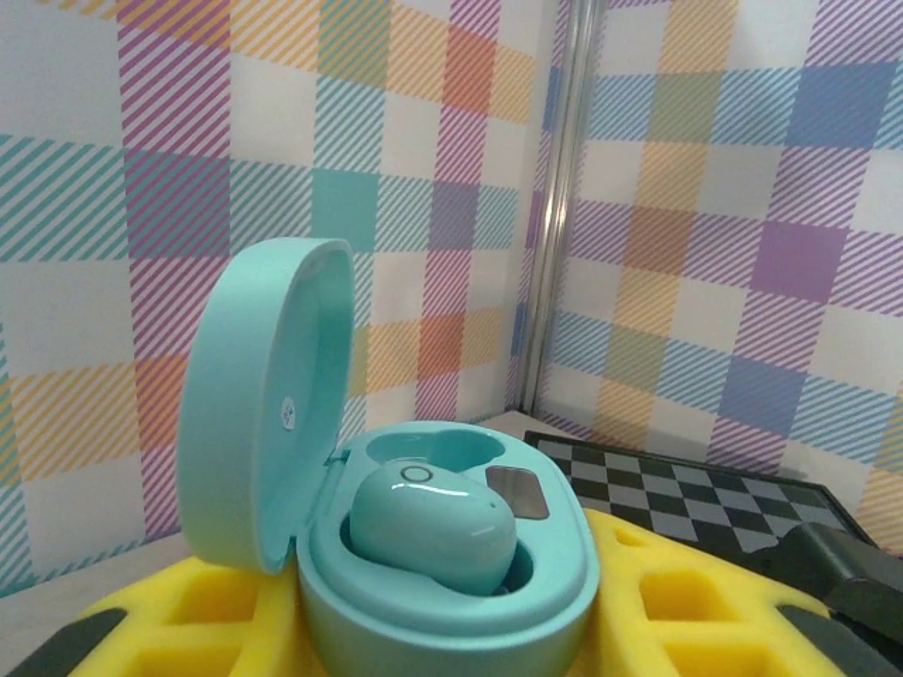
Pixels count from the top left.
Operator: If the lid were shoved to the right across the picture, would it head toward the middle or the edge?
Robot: The middle
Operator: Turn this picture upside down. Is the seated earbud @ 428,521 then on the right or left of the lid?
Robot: Left
